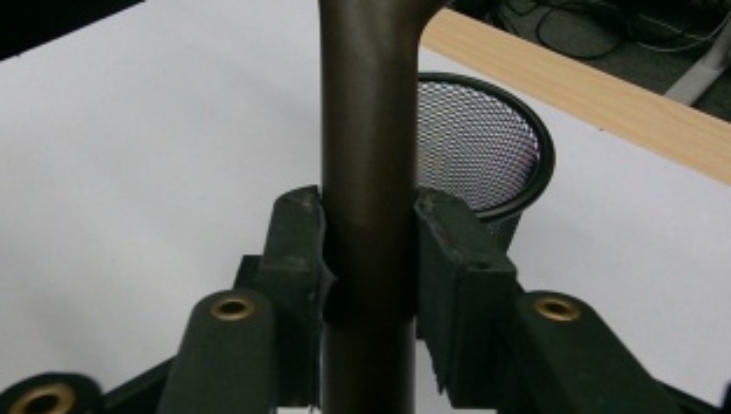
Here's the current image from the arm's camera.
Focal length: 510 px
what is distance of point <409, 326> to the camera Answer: About 99 millimetres
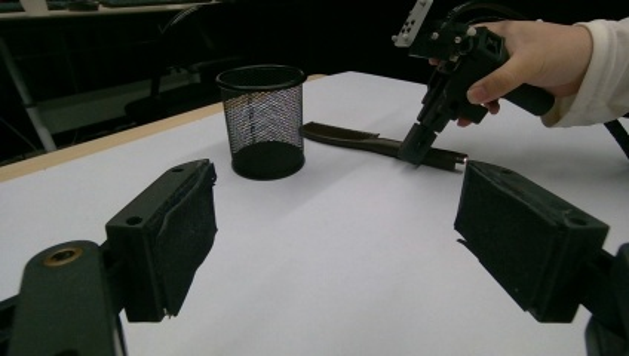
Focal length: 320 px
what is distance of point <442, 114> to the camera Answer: About 310 millimetres
